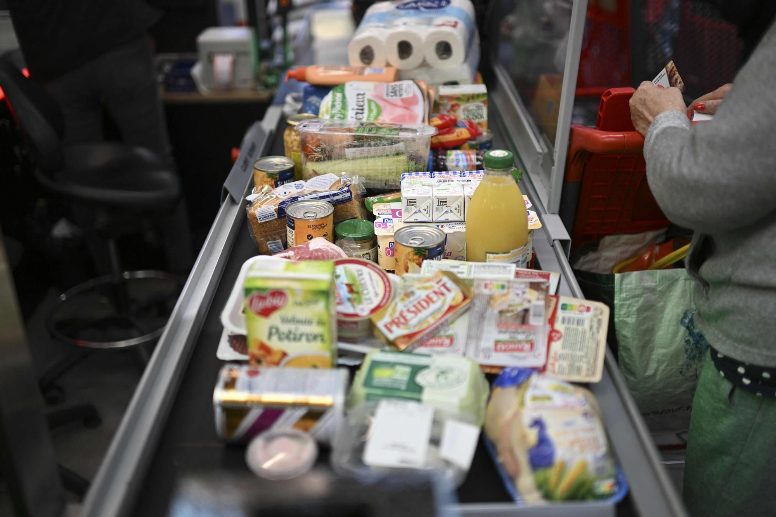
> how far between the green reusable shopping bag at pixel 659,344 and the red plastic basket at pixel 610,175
Roughly 0.36 m in a straight line.
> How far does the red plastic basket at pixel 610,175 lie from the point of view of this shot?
Somewhere near 1.89 m.
